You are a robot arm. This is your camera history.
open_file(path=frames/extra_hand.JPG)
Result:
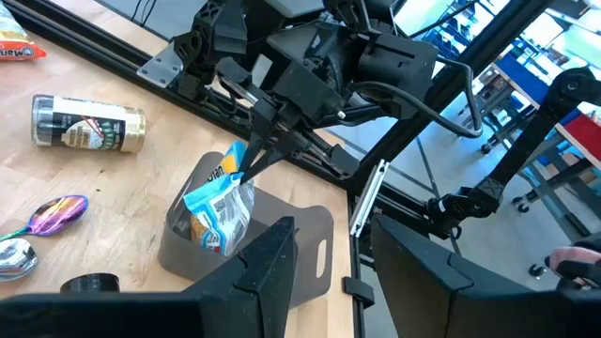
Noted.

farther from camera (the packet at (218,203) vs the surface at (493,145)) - The surface at (493,145).
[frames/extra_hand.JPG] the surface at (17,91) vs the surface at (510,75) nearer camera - The surface at (17,91).
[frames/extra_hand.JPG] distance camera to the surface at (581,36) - 360 cm.
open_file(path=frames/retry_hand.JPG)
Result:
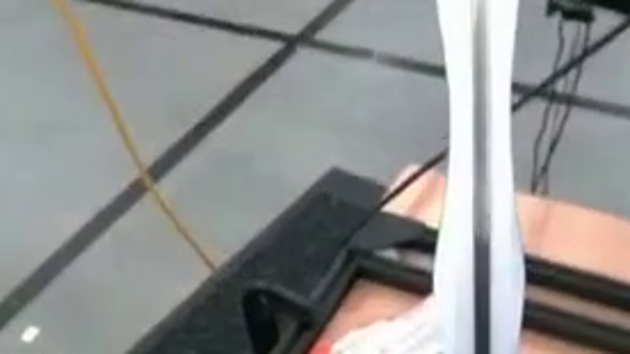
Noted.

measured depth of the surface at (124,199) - 229 cm.
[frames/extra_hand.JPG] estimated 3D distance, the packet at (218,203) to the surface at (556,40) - 508 cm.
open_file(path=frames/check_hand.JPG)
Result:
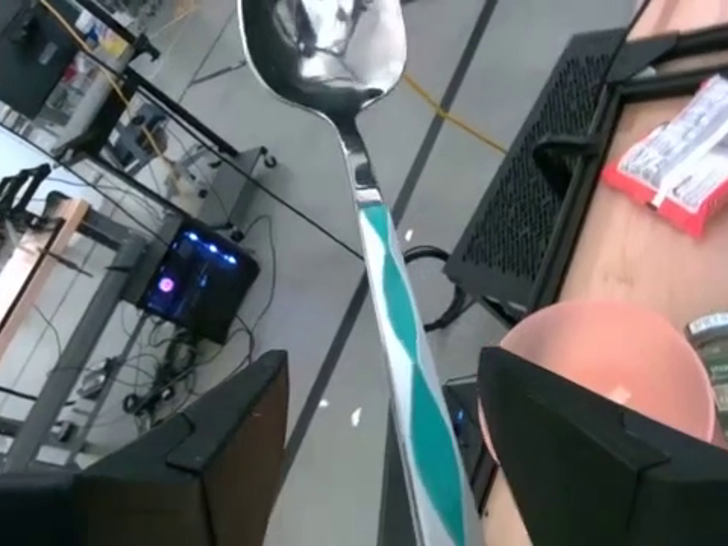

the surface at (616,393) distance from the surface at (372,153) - 213 cm.
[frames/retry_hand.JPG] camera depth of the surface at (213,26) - 314 cm.
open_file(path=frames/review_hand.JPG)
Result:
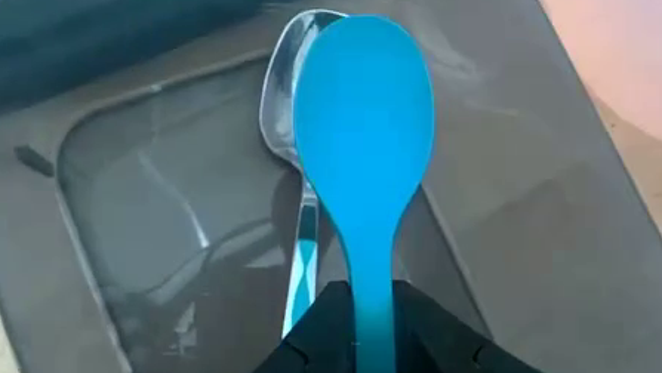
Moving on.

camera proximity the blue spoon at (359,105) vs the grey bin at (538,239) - The blue spoon.
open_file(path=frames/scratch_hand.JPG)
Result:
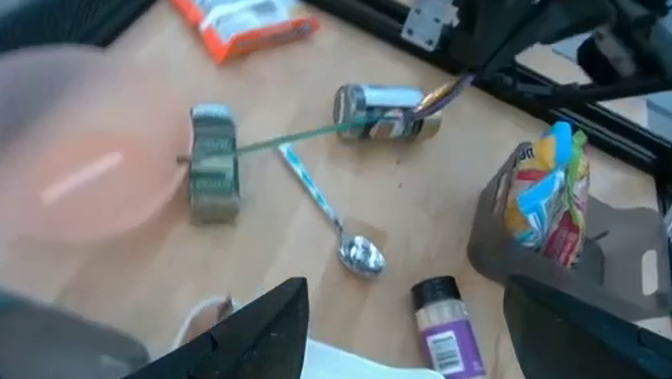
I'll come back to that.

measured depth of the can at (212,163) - 39 cm.
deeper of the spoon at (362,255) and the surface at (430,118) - The surface at (430,118).
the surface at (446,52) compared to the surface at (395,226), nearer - The surface at (395,226).
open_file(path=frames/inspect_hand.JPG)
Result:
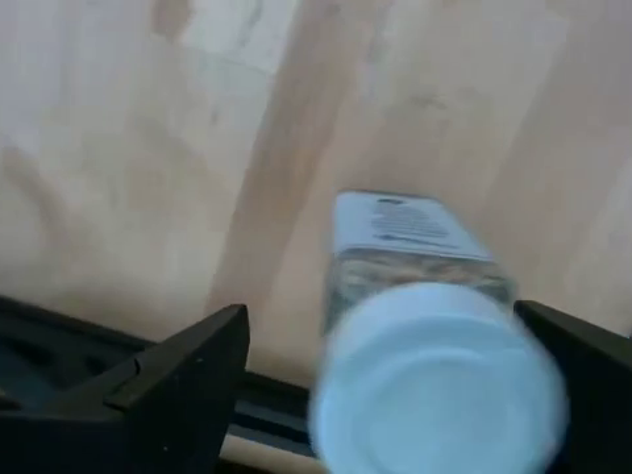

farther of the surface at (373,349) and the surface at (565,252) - The surface at (565,252).
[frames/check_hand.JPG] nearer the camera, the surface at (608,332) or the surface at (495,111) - The surface at (608,332).
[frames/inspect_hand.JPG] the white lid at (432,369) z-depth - 7 cm.
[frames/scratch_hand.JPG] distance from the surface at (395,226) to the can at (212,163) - 19 cm.
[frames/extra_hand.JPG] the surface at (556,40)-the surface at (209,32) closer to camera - The surface at (209,32).
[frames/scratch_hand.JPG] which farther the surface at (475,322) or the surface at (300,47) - The surface at (300,47).
